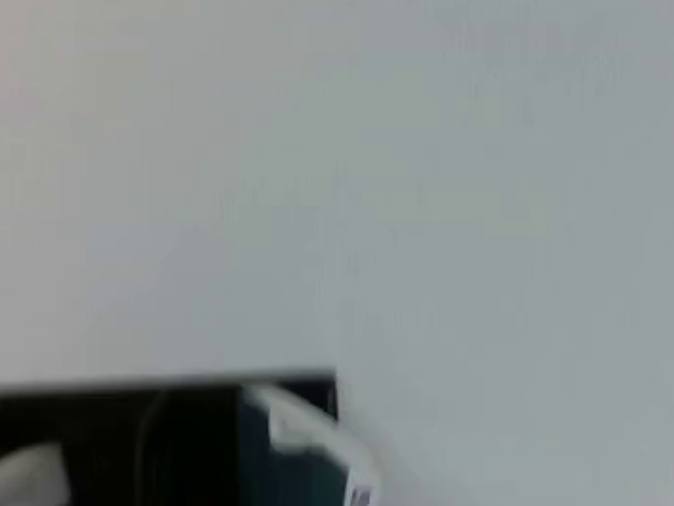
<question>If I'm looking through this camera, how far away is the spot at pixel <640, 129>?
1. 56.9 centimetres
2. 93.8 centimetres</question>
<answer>1. 56.9 centimetres</answer>
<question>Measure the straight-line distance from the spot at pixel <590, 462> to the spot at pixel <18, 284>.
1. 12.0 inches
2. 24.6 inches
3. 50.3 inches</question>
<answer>1. 12.0 inches</answer>
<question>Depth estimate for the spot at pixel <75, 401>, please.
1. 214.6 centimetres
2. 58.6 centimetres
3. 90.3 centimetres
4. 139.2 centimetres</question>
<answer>2. 58.6 centimetres</answer>
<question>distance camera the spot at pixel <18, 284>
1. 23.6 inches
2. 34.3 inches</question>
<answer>1. 23.6 inches</answer>
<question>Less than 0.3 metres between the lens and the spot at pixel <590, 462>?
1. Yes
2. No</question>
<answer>2. No</answer>
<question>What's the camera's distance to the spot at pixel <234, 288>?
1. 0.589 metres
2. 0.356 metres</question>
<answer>1. 0.589 metres</answer>
